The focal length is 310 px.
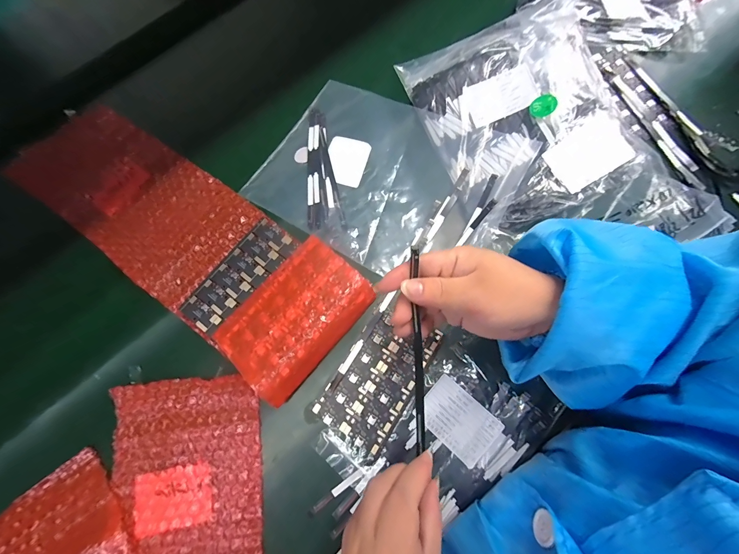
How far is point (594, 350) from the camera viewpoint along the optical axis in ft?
0.603

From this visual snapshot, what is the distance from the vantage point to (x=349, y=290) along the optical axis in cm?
30.8

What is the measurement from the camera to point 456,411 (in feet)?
0.976

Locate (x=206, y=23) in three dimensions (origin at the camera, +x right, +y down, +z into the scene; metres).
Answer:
(-0.275, -0.428, 0.524)

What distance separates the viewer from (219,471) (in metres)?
0.293

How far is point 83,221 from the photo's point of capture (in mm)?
364

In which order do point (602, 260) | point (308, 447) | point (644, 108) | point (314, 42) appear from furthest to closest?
point (314, 42) → point (644, 108) → point (308, 447) → point (602, 260)

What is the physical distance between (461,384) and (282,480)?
0.191 meters

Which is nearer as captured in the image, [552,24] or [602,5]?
[552,24]

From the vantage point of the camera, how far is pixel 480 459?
0.934ft

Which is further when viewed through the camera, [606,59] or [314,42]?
[314,42]

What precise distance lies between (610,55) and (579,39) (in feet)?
0.236

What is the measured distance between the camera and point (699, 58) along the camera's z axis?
0.388m

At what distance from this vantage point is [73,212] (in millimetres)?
365

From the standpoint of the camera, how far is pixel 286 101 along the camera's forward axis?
554mm

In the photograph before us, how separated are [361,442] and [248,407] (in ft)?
0.382

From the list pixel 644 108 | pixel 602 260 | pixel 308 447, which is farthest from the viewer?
pixel 644 108

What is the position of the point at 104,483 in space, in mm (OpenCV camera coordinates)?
(-248, 194, 292)

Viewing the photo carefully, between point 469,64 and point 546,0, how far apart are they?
15.3 centimetres

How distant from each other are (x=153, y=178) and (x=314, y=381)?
316 mm

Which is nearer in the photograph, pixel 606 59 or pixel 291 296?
pixel 291 296

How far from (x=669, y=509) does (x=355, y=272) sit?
0.255 meters

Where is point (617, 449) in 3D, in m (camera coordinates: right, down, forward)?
(0.164, 0.114, 0.206)
